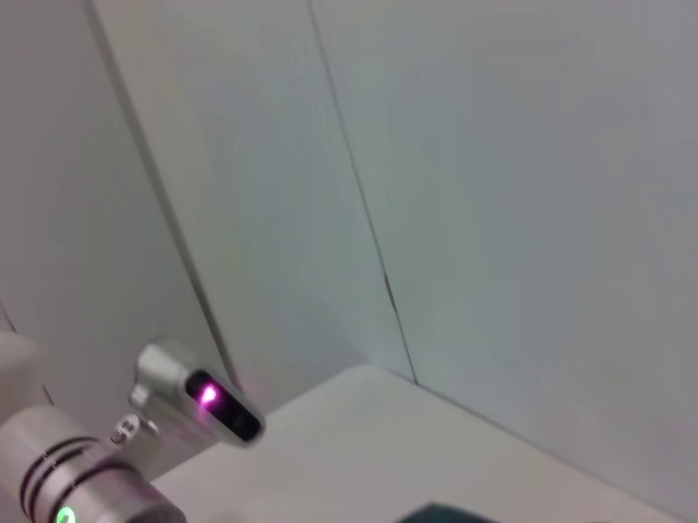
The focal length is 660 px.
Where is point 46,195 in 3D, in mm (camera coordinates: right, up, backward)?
(-570, 126, -1226)

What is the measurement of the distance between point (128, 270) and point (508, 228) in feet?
3.245

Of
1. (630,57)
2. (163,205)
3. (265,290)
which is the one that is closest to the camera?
(630,57)

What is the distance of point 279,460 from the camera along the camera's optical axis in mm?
740

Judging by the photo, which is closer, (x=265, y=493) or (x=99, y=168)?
(x=265, y=493)

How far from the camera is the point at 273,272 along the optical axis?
960mm

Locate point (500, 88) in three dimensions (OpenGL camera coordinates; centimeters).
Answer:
(10.1, 12.3, -46.5)

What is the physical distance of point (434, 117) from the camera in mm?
528

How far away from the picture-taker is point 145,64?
1027 millimetres

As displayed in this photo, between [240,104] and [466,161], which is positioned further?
[240,104]

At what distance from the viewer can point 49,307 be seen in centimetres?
128.2

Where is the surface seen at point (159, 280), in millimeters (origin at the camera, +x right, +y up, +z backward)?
(-402, -34, -1355)

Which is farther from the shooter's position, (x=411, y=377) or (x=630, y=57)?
(x=411, y=377)

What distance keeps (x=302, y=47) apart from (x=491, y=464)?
1.427 ft

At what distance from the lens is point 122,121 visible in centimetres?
124.8

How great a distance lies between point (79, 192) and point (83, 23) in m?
0.302

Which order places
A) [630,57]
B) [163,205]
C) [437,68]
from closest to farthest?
[630,57] → [437,68] → [163,205]

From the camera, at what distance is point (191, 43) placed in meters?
0.834

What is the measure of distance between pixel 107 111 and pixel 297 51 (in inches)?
28.31

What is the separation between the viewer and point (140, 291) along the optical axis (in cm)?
134.4

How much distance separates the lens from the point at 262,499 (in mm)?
690

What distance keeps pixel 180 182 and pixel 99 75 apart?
0.269 m

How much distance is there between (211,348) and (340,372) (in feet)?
1.936
